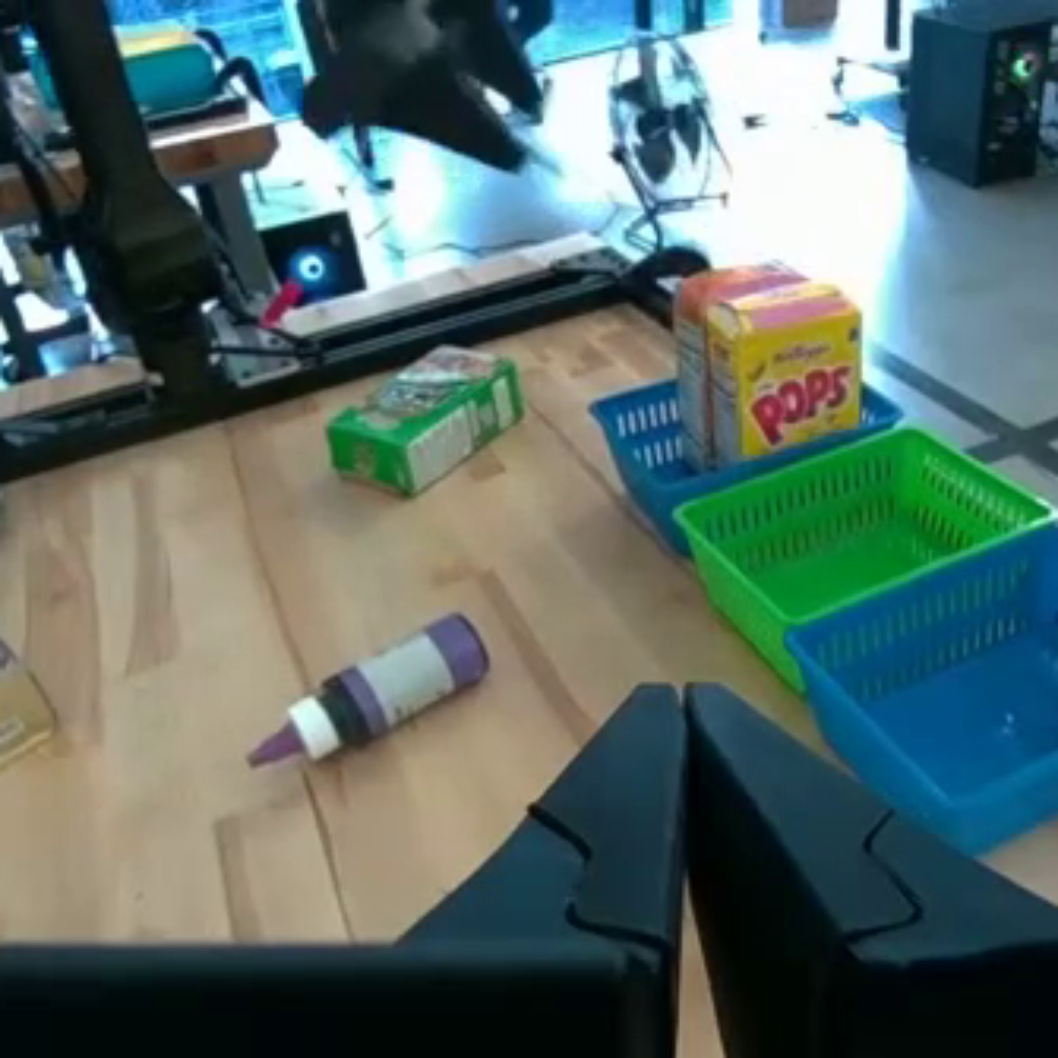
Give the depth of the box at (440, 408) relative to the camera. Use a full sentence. The depth of the box at (440, 408) is 671 mm.
